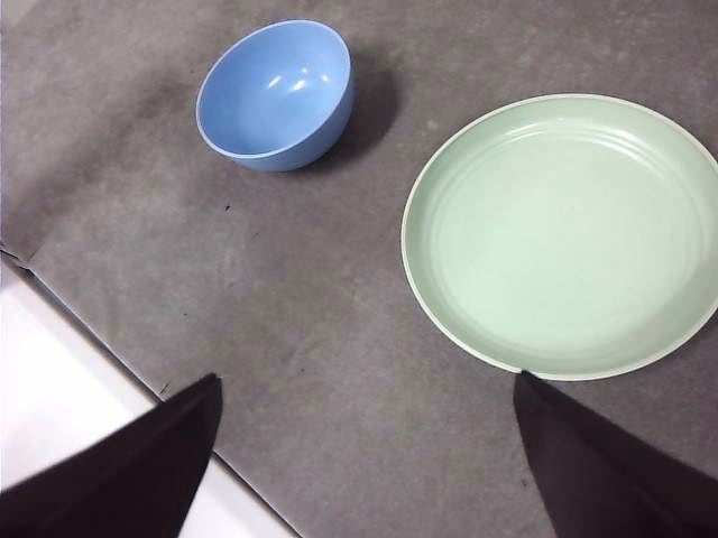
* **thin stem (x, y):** Can't see any thin stem.
* **viewer distance to point [544, 342]:** 32 cm.
* **Euclidean distance point [447, 517] to the green plate at [565, 235]:** 19 cm.
* **blue bowl pixel:** [274, 96]
* **the desk at [293, 324] depth value:** 38 cm.
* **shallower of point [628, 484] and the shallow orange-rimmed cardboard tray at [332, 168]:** No shallow orange-rimmed cardboard tray in view.
